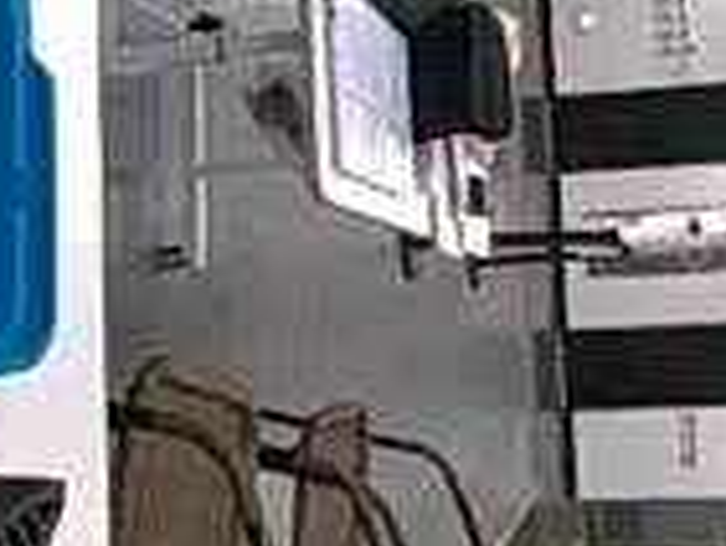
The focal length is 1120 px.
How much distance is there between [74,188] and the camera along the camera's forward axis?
2.049ft

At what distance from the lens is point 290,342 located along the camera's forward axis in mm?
3392

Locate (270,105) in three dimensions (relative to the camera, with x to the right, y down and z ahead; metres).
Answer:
(-0.139, -0.260, 1.726)

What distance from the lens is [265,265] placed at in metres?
3.21

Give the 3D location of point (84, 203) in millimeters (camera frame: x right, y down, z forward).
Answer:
(-153, -40, 634)

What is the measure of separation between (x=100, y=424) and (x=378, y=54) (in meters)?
0.95

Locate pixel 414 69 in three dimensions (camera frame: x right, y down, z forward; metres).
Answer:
(0.079, -0.305, 1.656)

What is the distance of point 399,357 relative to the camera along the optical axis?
4.69m

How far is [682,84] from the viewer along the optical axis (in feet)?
24.97

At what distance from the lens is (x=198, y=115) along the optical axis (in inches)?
101.63

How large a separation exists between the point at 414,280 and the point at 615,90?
3296 millimetres

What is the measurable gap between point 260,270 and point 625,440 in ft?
18.13

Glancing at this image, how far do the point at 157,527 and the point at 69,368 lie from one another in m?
0.93

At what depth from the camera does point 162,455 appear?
151.5cm

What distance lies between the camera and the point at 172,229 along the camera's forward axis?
2544 mm

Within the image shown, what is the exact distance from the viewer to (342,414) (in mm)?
2118
